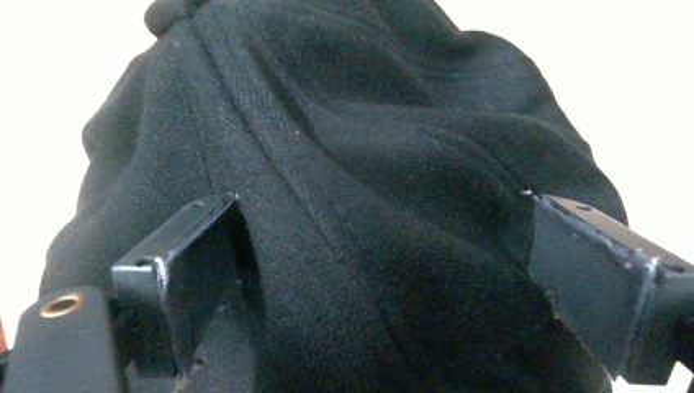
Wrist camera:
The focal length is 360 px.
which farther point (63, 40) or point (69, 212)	point (63, 40)
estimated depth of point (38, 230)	20.1 cm
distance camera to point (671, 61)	21.5 cm
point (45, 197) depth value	20.8 cm
